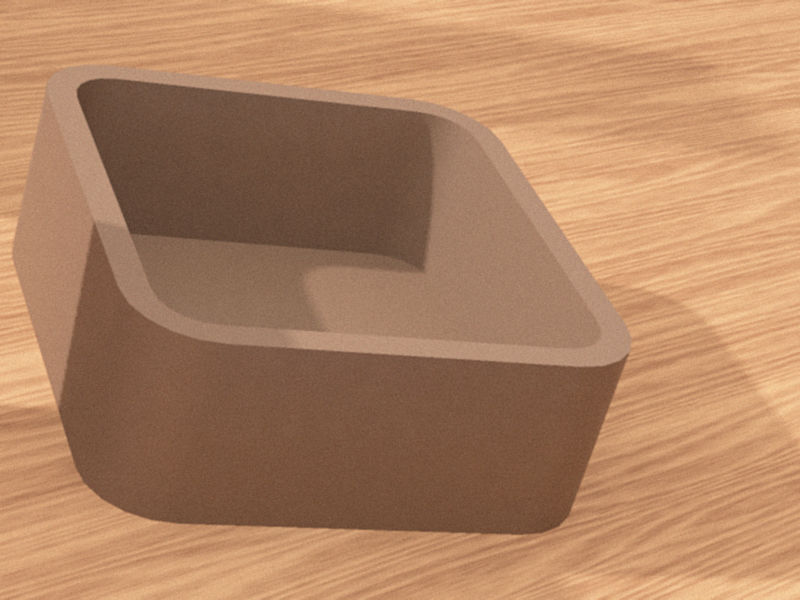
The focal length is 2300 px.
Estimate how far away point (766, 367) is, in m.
0.633
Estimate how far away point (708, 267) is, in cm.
67.8
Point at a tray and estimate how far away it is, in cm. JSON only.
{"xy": [307, 256], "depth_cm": 61.1}
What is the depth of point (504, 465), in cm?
51.6
